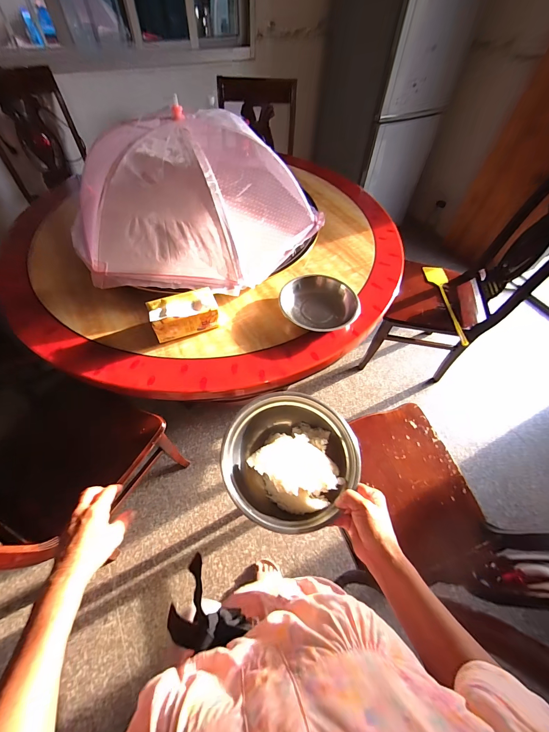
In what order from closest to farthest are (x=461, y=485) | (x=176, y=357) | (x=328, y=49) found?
(x=176, y=357) → (x=461, y=485) → (x=328, y=49)

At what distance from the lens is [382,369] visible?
1.647 metres

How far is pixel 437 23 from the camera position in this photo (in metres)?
1.388

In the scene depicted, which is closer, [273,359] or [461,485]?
[273,359]

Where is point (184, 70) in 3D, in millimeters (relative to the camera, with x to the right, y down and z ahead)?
(-466, -1536, 1572)

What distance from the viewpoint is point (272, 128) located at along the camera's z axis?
147.5 cm

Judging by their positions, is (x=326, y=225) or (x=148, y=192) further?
(x=326, y=225)

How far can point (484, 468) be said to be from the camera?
4.372 feet

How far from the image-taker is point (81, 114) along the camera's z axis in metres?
1.464

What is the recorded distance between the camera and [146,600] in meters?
1.057

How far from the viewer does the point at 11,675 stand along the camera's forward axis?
0.929 feet

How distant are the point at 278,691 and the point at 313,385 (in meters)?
1.390

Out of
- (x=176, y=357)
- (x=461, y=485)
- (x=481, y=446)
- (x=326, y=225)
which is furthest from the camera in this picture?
(x=481, y=446)

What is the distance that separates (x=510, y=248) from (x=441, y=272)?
0.279 meters

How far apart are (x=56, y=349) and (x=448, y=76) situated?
7.331 ft

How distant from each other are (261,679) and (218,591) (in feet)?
3.322

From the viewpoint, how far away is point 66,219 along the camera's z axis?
1.004 m

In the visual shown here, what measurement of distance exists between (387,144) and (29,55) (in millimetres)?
1831

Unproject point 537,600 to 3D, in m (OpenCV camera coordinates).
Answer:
(0.407, 0.363, 0.467)

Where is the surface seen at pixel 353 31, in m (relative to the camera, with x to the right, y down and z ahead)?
(0.402, -1.703, 1.538)

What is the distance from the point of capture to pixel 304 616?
1.028ft

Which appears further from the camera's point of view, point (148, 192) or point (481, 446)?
point (481, 446)

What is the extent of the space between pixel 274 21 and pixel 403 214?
4.328ft
